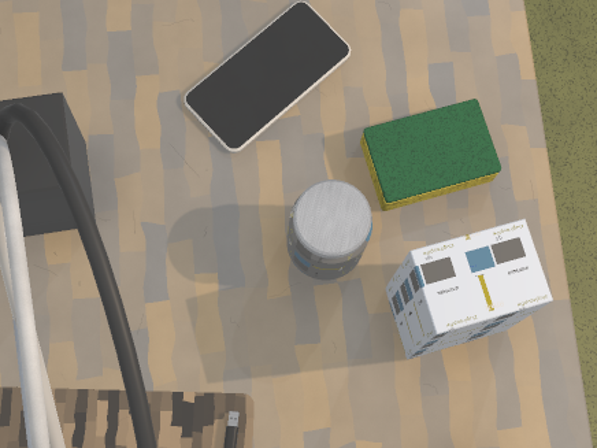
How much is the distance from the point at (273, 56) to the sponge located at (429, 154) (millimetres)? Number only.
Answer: 171
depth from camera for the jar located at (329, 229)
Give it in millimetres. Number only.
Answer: 893
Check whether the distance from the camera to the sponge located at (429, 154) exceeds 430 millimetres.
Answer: Yes.
